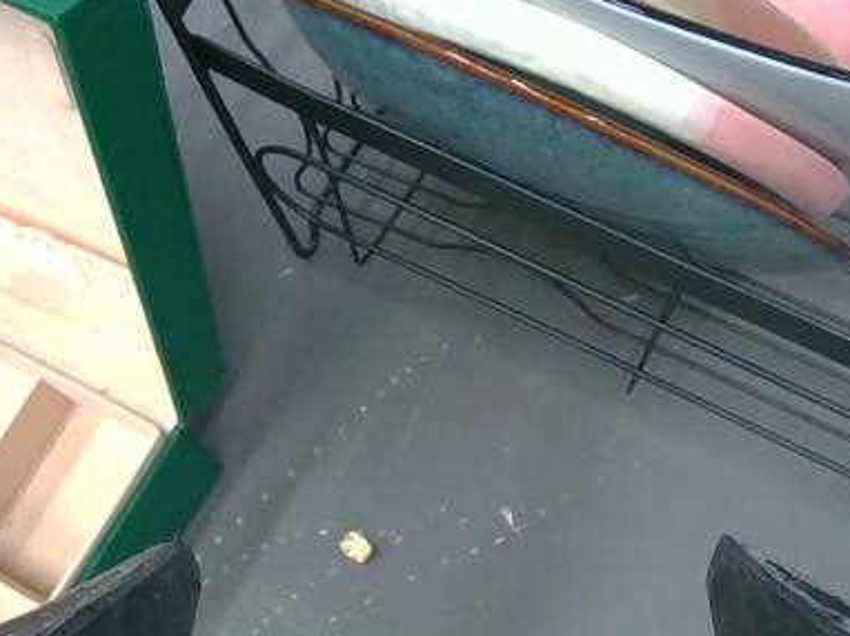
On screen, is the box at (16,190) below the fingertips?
No.

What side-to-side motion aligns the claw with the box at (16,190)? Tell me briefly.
Should be 15.4 centimetres to the left.

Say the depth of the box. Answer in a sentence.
The camera is 30.0 centimetres from the box.

